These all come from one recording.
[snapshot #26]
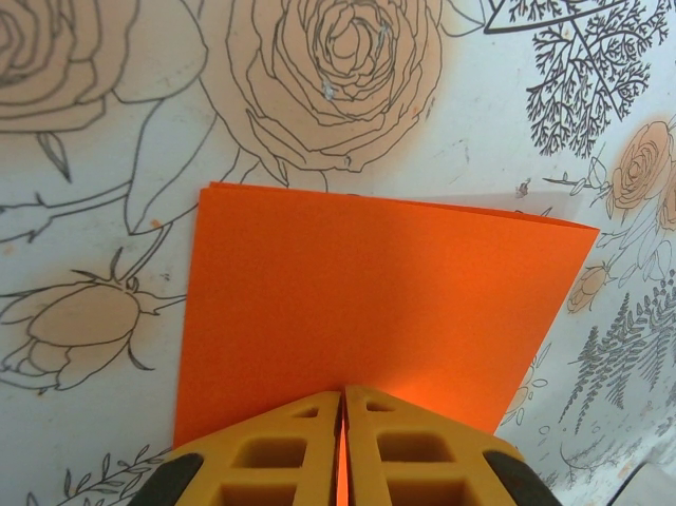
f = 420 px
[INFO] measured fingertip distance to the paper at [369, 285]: 33mm
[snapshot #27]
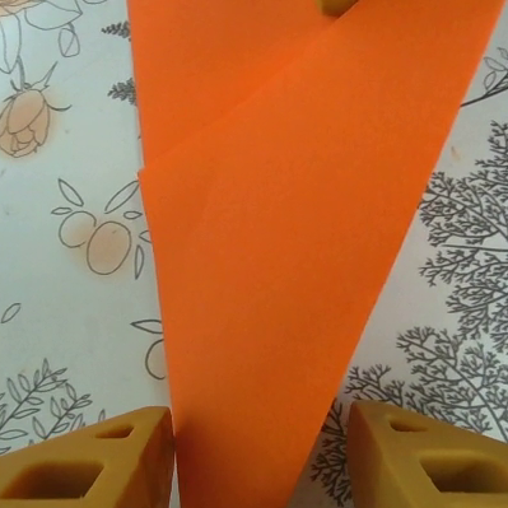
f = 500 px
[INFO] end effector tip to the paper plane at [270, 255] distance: 33mm
